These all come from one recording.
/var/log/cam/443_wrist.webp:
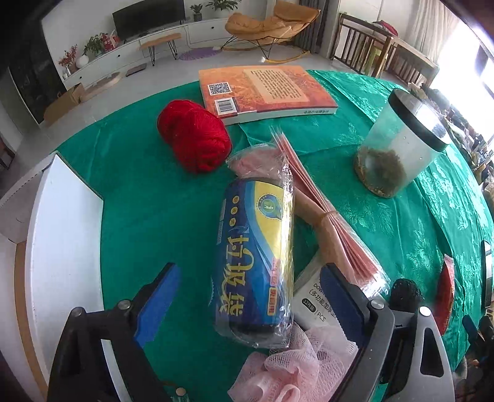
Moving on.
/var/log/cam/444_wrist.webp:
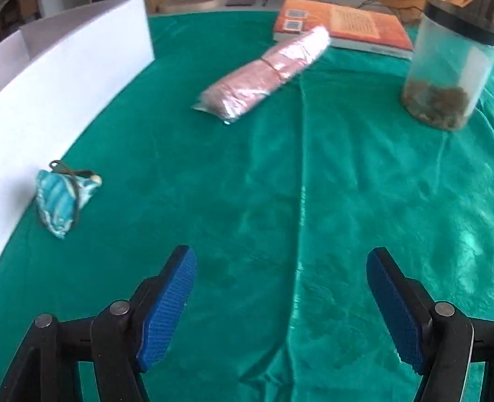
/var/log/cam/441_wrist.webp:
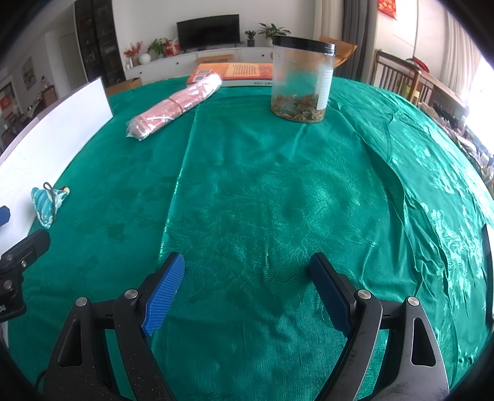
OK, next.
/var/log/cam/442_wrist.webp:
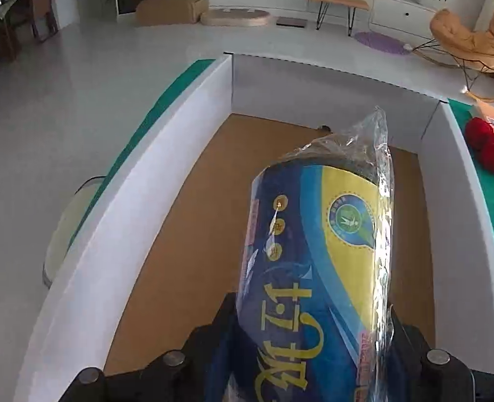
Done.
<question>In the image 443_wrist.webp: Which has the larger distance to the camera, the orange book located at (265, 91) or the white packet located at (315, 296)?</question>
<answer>The orange book.</answer>
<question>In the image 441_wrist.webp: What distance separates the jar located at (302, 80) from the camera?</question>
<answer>Roughly 189 millimetres.</answer>
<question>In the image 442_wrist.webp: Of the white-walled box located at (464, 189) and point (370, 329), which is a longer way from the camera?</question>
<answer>The white-walled box located at (464, 189).</answer>
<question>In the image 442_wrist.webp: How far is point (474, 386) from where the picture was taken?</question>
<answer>Roughly 51 millimetres.</answer>
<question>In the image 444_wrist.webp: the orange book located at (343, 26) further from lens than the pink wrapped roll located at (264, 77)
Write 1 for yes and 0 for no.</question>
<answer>1</answer>
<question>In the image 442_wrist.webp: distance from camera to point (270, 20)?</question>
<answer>Roughly 2291 millimetres.</answer>
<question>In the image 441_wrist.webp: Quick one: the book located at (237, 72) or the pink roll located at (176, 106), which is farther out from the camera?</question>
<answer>The book.</answer>
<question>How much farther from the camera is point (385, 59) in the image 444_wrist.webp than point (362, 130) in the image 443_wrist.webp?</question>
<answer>50 millimetres.</answer>
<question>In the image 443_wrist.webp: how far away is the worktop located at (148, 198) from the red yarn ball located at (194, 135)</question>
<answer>Roughly 88 millimetres.</answer>
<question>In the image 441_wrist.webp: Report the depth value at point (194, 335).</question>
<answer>Roughly 89 millimetres.</answer>
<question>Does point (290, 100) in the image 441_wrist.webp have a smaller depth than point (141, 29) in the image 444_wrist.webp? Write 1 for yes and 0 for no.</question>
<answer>1</answer>
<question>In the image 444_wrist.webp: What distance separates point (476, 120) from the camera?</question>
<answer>Roughly 223 millimetres.</answer>
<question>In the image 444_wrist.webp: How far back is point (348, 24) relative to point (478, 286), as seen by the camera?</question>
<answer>Roughly 201 millimetres.</answer>
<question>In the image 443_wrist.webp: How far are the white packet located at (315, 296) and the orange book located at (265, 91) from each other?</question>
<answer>Roughly 272 millimetres.</answer>
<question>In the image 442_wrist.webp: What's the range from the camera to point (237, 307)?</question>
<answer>Roughly 102 millimetres.</answer>
